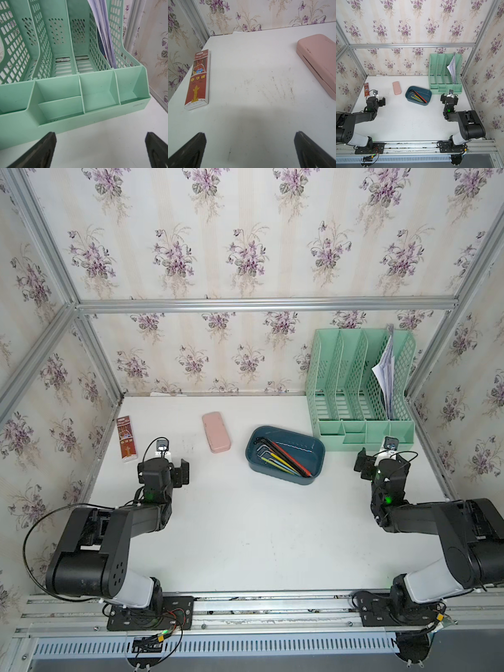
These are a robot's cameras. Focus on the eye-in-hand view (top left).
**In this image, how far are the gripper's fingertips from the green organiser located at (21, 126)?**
That's about 0.132m.

